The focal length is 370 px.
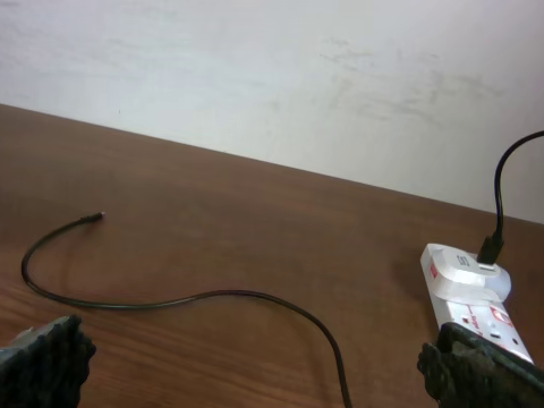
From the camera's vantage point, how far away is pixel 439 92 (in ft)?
1.79

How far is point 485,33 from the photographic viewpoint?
50.1 cm

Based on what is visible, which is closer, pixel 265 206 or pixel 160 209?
pixel 160 209

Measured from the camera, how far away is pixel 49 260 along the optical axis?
34.2cm

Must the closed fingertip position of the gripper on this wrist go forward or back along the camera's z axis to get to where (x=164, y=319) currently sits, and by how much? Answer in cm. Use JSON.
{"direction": "forward", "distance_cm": 21.2}

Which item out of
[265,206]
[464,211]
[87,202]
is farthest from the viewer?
[464,211]

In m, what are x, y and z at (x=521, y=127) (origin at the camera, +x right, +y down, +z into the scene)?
(0.371, -0.114, 0.551)

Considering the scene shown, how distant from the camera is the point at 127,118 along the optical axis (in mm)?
638

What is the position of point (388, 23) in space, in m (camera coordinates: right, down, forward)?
(0.162, -0.252, 0.513)

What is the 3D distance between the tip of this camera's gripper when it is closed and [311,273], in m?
0.31

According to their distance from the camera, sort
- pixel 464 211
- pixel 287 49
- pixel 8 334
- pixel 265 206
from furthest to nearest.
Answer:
1. pixel 464 211
2. pixel 287 49
3. pixel 265 206
4. pixel 8 334

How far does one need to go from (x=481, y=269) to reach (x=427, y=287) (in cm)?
7.2

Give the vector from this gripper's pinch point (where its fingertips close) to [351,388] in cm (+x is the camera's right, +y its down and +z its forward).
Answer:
(6.4, 10.7, 18.8)

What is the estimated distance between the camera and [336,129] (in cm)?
59.4

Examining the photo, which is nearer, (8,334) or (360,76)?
(8,334)

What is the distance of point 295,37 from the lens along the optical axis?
0.54 metres

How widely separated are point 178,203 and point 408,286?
0.29 m

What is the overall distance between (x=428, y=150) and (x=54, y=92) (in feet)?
2.11

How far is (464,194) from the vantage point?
61.3 centimetres

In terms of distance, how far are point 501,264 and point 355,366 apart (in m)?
0.30

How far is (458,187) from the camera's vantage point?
0.61 m

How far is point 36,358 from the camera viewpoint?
7.4cm

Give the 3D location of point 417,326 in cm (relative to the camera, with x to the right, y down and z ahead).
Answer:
(13.9, 11.8, 35.4)

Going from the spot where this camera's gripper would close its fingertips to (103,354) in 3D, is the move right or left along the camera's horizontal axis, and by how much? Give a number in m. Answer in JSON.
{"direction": "left", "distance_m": 0.122}

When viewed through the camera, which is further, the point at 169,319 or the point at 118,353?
the point at 169,319

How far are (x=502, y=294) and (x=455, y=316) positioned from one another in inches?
2.10

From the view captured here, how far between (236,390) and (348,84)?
0.46 meters
